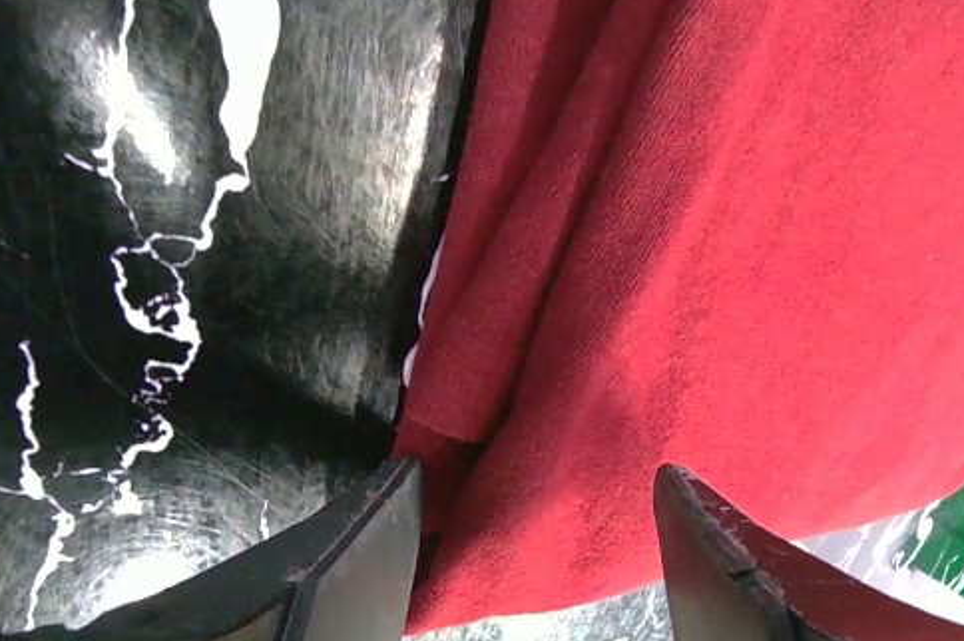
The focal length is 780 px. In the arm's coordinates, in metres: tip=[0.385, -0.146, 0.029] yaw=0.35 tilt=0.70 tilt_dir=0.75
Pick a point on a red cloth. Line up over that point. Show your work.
Red cloth: at (801, 144)
Spot straight below the gripper: (534, 480)
Gap right in the picture ≈ 0.058 m
Gap up in the picture ≈ 0.054 m
Picture right, in the arm's axes = (cos(yaw), sin(yaw)) = (cos(0.35), sin(0.35)) = (0.939, 0.343)
Picture up, in the arm's axes = (-sin(yaw), cos(yaw)) = (-0.343, 0.939)
Move = gap right × picture right + gap up × picture up = 0.058 × (0.939, 0.343) + 0.054 × (-0.343, 0.939) = (0.036, 0.071) m
Goal = tip + move = (0.385, -0.146) + (0.036, 0.071) = (0.421, -0.075) m
Length of the move = √(0.036² + 0.071²) = 0.080 m
Lined up to begin with (within 0.02 m)? 0.080 ≥ 0.02, so no
